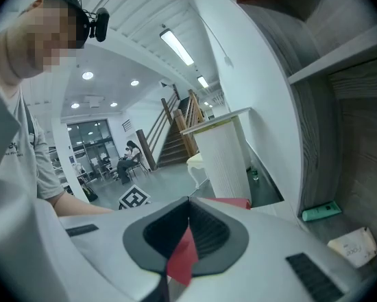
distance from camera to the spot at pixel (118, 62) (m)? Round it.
Around 2.9 meters.
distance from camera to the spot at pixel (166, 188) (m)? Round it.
Around 1.6 meters.
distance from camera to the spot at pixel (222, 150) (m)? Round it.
Around 0.6 meters.
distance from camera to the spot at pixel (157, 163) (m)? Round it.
Around 3.1 meters.
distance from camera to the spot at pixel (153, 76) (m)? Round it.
Around 4.9 meters.
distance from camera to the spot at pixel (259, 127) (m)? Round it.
Around 0.8 meters.
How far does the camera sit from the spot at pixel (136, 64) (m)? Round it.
Around 3.5 meters.
